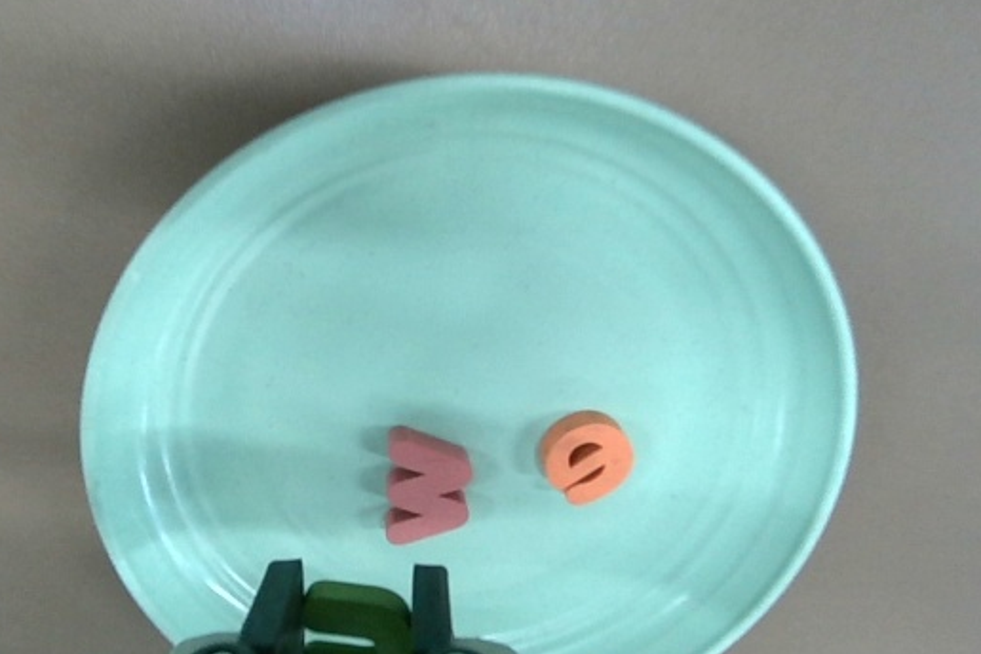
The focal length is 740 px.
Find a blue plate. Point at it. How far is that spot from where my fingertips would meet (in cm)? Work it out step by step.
Where the fingertips would meet: at (361, 609), depth ≈ 16.4 cm
Blue plate: at (470, 261), depth ≈ 19.1 cm
Ahead = object depth − fingertip depth = 19.1 − 16.4 = 2.7 cm
Right of the fingertips ≈ 2.7 cm
Down from the fingertips ≈ -8.0 cm
Straight-line distance = √(ahead² + right² + down²) = √(2.7² + 2.7² + (-8.0)²) = 8.9 cm
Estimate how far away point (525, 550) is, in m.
0.22
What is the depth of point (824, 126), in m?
0.19
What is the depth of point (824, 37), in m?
0.18
